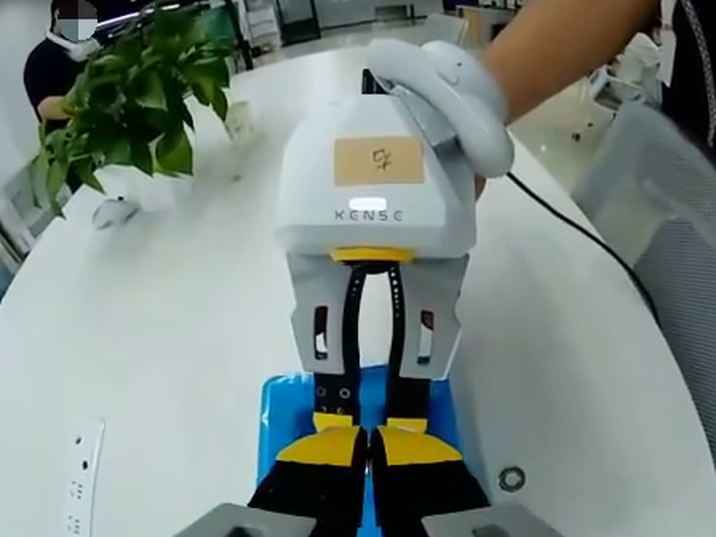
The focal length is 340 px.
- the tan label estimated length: 2.6 centimeters
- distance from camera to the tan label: 9.3 centimeters
